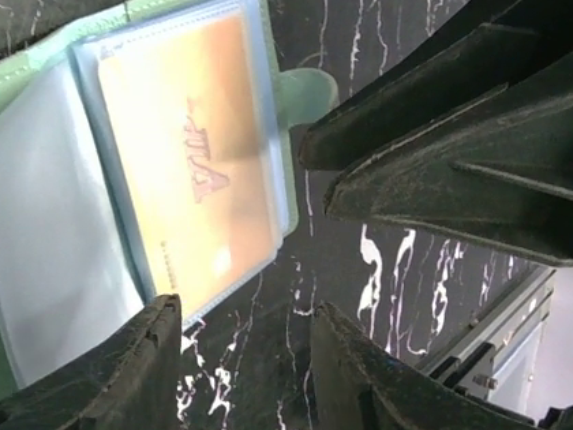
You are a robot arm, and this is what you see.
Depth-wise, the spot at (489,384) exceeds the spot at (36,350) by 0.41 m.
With the spot at (208,12) set to zero depth, the spot at (274,299) sits at 0.08 m.
The spot at (489,384) lies at a distance from the spot at (51,15) of about 0.50 m.
The spot at (63,236) has a depth from the camera of 0.14 m.
From where the picture was taken, the spot at (112,374) is about 0.09 m away.
The spot at (51,15) is at a depth of 0.15 m.
